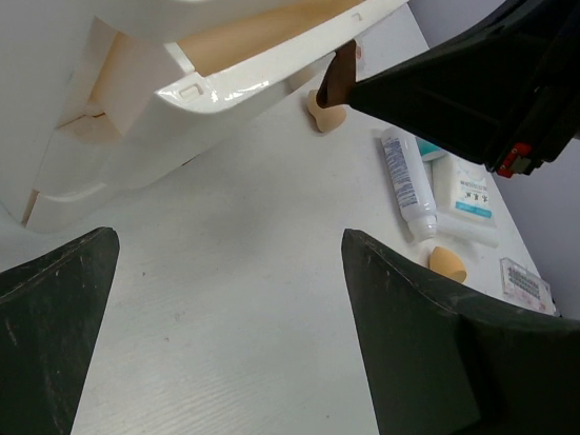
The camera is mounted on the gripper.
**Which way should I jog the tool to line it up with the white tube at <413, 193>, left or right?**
right

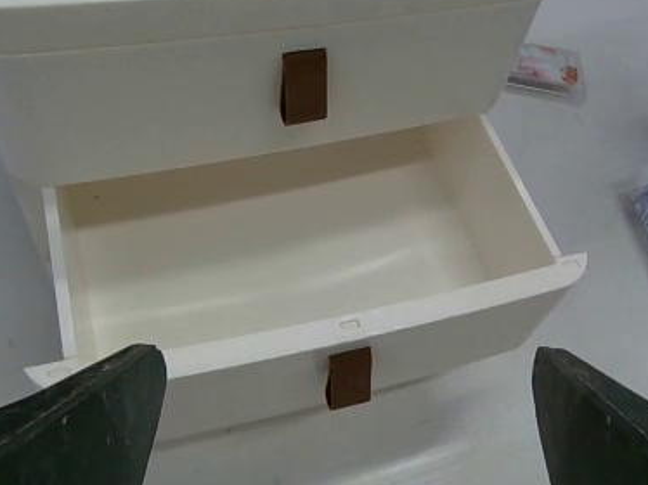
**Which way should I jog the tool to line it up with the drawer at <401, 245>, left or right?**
right

